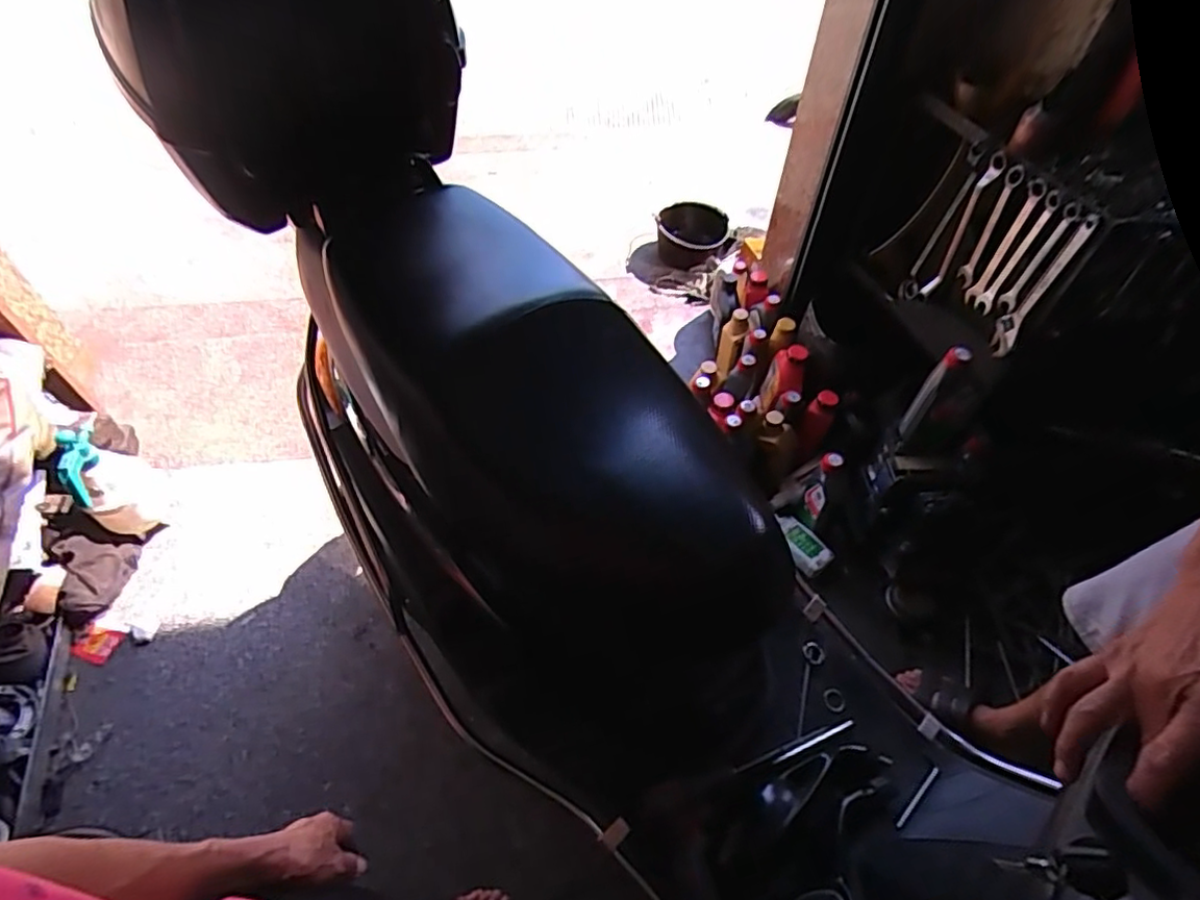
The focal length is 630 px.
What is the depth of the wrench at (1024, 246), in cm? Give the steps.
Edges: (1051, 191), (975, 307)
True size parallel to the image plane ≈ 26.3 cm
Apparent size = sqrt((1051 - 975)^2 + (307 - 191)^2) = 139 px
Distance from the camera = focal length * true size / apparent size = 630 * 26.3 / 139 = 119.2 cm
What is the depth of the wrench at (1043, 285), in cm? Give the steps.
Edges: (1090, 214), (993, 353)
True size parallel to the image plane ≈ 31.5 cm
Apparent size = sqrt((1090 - 993)^2 + (353 - 214)^2) = 169 px
Distance from the camera = focal length * true size / apparent size = 630 * 31.5 / 169 = 117.4 cm
